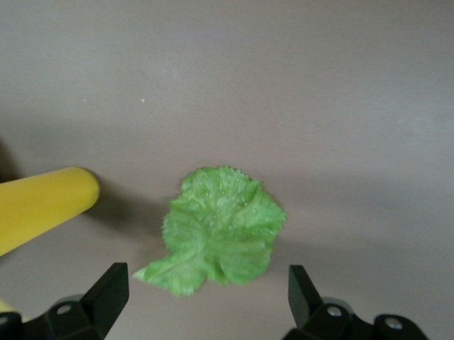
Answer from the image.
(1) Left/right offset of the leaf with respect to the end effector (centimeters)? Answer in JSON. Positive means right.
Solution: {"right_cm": 0.6}
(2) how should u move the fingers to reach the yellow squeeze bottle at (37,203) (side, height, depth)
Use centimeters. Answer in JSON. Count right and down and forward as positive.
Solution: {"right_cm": -13.1, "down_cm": -3.1, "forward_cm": 4.4}
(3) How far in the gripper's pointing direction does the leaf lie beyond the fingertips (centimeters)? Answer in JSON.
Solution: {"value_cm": 11.3}
